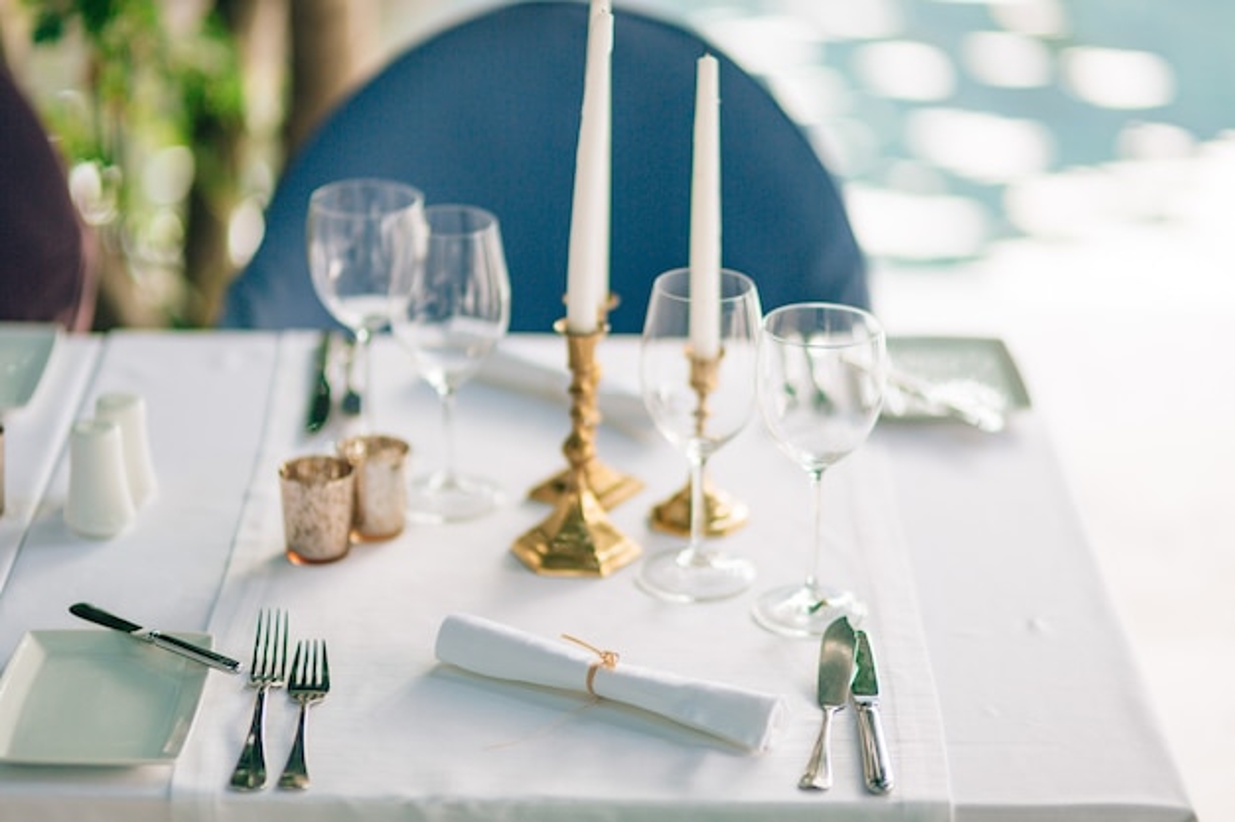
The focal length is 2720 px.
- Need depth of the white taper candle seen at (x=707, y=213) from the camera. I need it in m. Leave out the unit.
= 1.66
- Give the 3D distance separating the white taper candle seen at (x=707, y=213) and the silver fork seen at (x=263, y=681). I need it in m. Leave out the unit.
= 0.39
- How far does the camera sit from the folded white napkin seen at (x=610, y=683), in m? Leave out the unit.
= 1.56
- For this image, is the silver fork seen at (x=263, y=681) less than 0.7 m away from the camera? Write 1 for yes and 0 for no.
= 0
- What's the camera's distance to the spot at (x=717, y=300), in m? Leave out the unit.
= 1.66
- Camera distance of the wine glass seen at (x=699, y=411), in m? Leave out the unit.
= 1.67
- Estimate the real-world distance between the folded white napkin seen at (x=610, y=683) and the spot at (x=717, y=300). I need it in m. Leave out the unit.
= 0.25
